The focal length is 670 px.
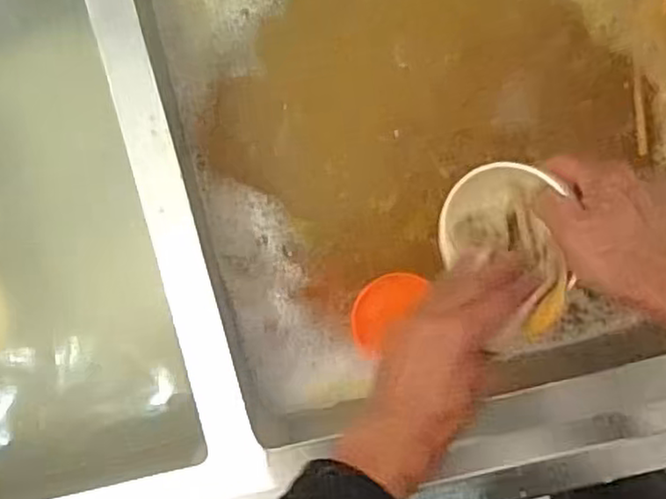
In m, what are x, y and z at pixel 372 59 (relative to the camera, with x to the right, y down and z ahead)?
(0.035, -0.185, 0.657)

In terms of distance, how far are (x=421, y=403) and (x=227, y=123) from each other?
33.7 cm

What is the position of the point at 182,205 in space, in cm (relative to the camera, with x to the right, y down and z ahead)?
(-12.5, -3.7, 54.2)

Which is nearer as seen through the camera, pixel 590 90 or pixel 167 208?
pixel 167 208

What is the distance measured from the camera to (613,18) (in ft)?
2.164

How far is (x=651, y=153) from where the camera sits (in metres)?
0.674

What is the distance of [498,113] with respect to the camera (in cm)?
64.5

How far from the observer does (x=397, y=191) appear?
661 millimetres

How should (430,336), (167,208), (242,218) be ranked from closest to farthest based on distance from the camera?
(430,336) → (167,208) → (242,218)

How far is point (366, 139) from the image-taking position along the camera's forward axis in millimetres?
660

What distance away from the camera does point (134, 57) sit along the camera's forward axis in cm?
52.7

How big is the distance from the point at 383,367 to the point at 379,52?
0.315 m

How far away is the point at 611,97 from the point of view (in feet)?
2.162

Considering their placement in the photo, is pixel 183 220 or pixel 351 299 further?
pixel 351 299

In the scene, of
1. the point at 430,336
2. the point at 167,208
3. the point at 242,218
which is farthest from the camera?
the point at 242,218

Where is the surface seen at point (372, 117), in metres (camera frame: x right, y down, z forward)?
(0.035, -0.129, 0.659)

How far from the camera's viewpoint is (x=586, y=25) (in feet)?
2.140

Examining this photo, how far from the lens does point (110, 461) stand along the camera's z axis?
0.654 metres

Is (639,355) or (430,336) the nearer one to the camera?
(430,336)

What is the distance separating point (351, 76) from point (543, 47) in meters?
0.178

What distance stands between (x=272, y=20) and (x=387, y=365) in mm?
355

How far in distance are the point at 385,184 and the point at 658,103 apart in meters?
0.262

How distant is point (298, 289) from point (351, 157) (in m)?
0.138
